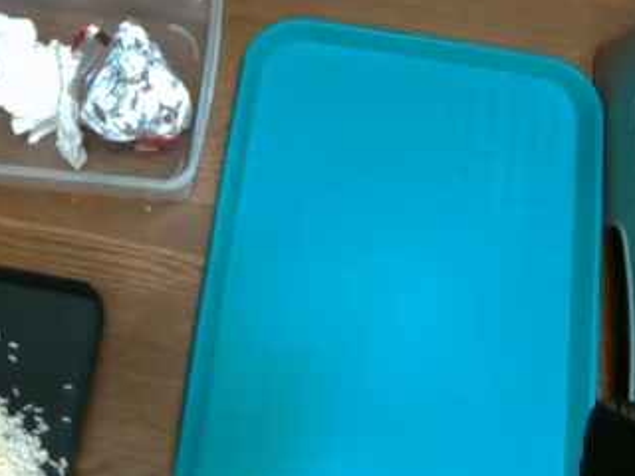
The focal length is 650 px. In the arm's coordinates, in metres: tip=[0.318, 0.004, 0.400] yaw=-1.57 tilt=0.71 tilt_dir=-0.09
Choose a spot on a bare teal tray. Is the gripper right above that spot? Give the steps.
Bare teal tray: at (389, 395)
Where the gripper would land: (236, 368)
Error right in the picture ≈ 0.117 m
Error up in the picture ≈ -0.019 m
Picture right, in the arm's axes = (cos(yaw), sin(yaw)) = (cos(-1.57), sin(-1.57)) = (0.001, -1.000)
Picture up, in the arm's axes = (-sin(yaw), cos(yaw)) = (1.000, 0.001)
Move = error right * picture right + error up * picture up = 0.117 * (0.001, -1.000) + (-0.019) * (1.000, 0.001) = (-0.019, -0.117) m
Goal = tip + move = (0.318, 0.004) + (-0.019, -0.117) = (0.299, -0.113) m
Length of the move = sqrt((-0.019)^2 + (-0.117)^2) = 0.119 m
Lined up (within 0.02 m)? 0.119 >= 0.02, so no
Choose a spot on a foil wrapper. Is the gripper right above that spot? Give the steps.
Foil wrapper: at (133, 94)
Where the gripper would land: (236, 368)
Error right in the picture ≈ -0.083 m
Error up in the picture ≈ 0.202 m
Picture right, in the arm's axes = (cos(yaw), sin(yaw)) = (cos(-1.57), sin(-1.57)) = (0.001, -1.000)
Picture up, in the arm's axes = (-sin(yaw), cos(yaw)) = (1.000, 0.001)
Move = error right * picture right + error up * picture up = -0.083 * (0.001, -1.000) + 0.202 * (1.000, 0.001) = (0.202, 0.083) m
Goal = tip + move = (0.318, 0.004) + (0.202, 0.083) = (0.520, 0.087) m
Length of the move = sqrt(0.202^2 + 0.083^2) = 0.218 m
Lined up (within 0.02 m)? 0.218 >= 0.02, so no
